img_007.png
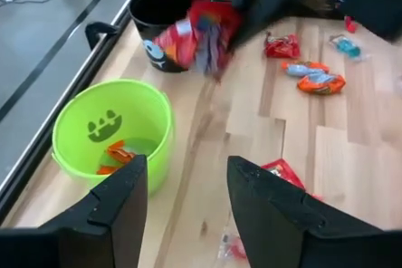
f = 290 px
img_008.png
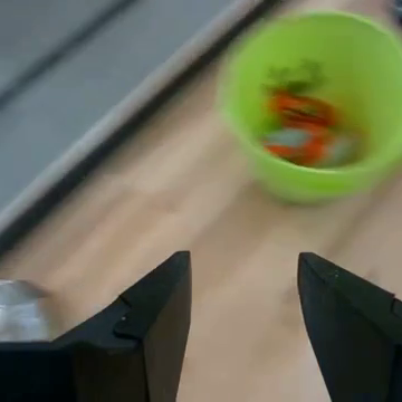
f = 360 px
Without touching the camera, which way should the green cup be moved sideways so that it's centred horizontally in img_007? right
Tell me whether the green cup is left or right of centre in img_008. right
